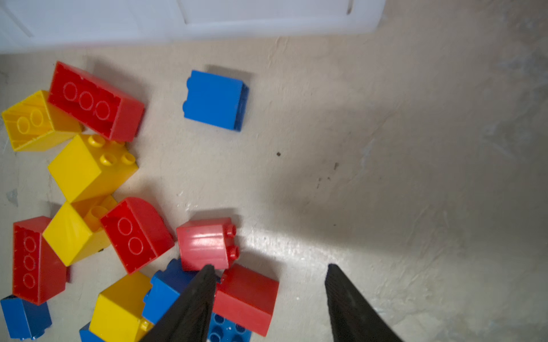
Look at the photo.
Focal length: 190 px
**Question:** If the picture loses rows of pixels from its bottom, does the red lego at pixel (92, 101) outlast the yellow binned brick at pixel (75, 235)?
**Answer:** yes

**Question:** Suppose someone pokes the red lego at pixel (92, 101) so it slides left in the picture; does it go toward the centre or away from the centre of the frame?
**Answer:** away from the centre

**Question:** Zoomed in at the top of this image and scrolling down, which of the yellow binned brick at pixel (75, 235) or the small yellow lego at pixel (118, 323) comes into view first?
**Answer:** the yellow binned brick

